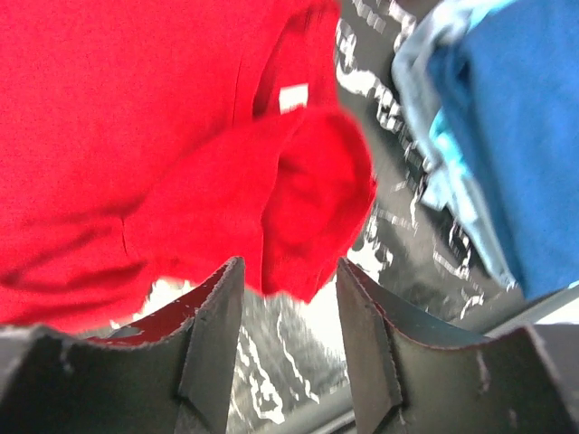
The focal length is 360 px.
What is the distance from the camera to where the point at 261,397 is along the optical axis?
1.033ft

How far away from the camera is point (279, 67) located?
276 mm

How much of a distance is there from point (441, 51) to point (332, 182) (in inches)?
4.64

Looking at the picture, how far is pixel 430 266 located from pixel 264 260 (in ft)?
0.51

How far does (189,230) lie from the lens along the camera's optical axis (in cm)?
24.0

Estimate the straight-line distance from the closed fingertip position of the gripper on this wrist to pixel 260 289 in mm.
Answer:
118

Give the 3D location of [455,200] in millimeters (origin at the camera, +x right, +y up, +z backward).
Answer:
(136, 17, -295)

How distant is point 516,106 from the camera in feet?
0.72

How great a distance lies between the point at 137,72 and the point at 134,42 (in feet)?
0.08

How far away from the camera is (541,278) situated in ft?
0.88

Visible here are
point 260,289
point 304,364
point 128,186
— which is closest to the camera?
point 260,289

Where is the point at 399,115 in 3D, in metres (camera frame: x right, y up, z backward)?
(0.091, 0.091, -0.304)

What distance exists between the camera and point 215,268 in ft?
0.81

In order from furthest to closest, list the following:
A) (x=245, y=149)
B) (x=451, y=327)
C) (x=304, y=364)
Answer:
(x=304, y=364) > (x=245, y=149) > (x=451, y=327)

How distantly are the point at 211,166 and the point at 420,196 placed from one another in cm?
18.6

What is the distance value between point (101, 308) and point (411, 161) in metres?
0.28

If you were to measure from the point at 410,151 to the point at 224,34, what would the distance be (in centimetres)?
18.0

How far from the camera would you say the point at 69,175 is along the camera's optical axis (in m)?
0.27

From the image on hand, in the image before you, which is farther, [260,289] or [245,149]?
[260,289]

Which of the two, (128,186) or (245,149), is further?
(128,186)

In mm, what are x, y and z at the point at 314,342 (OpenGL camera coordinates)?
(19, -108, -315)

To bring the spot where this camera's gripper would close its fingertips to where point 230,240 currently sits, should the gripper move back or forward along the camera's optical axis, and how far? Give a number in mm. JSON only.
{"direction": "forward", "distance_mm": 95}

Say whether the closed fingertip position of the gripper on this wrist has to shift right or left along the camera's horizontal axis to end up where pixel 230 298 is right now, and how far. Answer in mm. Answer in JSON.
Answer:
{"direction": "left", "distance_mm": 19}

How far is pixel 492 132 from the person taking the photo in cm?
22.4

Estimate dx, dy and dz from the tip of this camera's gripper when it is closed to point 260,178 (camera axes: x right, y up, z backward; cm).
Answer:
(-1.9, 4.6, -7.5)

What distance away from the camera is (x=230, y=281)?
116mm
